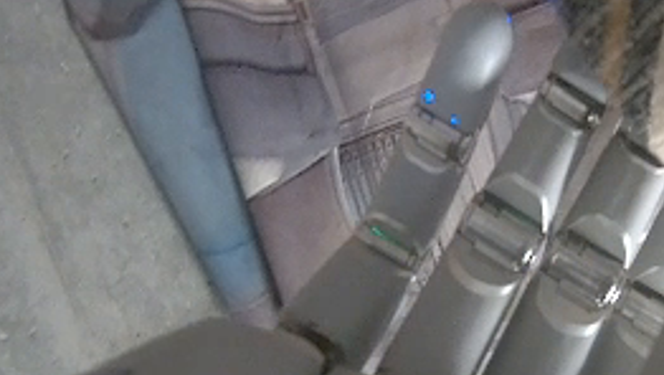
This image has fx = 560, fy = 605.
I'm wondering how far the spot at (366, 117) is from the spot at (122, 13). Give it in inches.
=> About 9.8 in apart.
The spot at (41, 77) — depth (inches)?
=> 25.5 in.
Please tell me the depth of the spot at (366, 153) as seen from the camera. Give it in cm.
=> It's roughly 70.7 cm from the lens.
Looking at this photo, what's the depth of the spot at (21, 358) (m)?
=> Close to 0.536 m.
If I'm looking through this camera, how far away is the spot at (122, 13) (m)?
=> The depth is 0.702 m.
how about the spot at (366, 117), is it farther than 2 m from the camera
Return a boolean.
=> false
